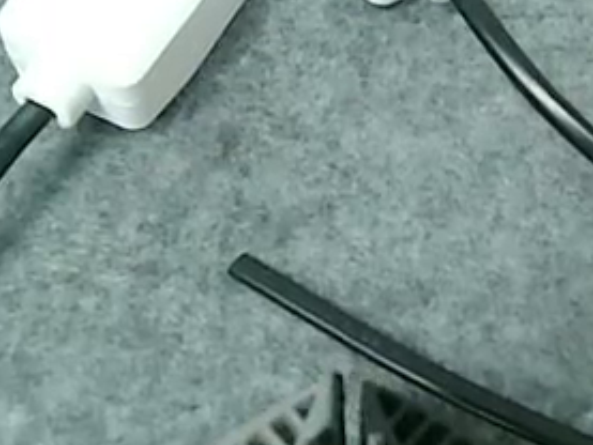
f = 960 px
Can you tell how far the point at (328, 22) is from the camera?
19.3 centimetres
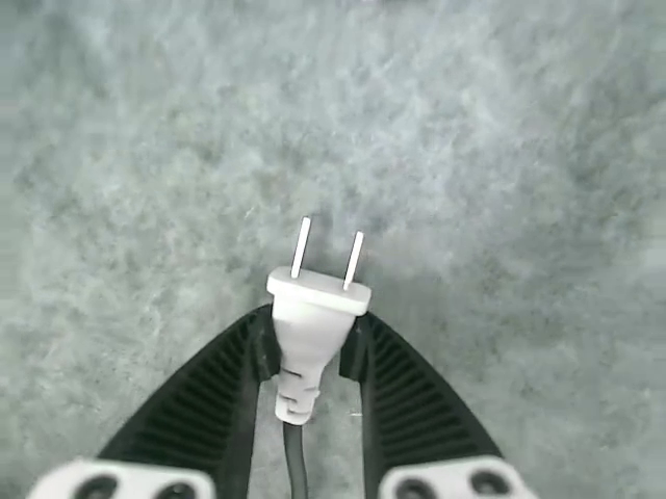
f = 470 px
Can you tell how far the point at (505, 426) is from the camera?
14.7 centimetres
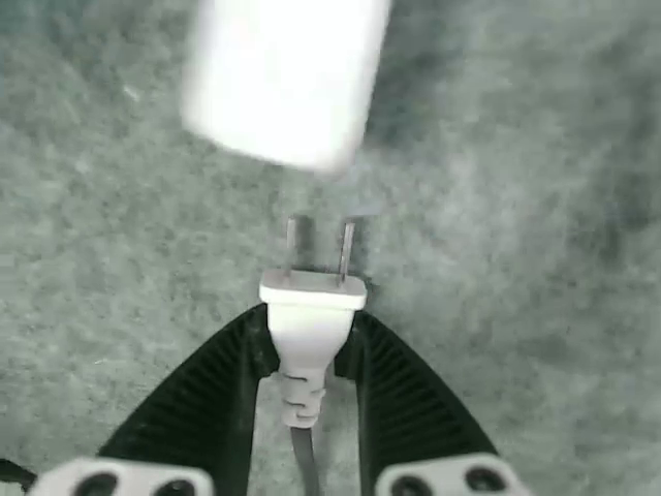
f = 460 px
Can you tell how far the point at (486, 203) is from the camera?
10.5 centimetres
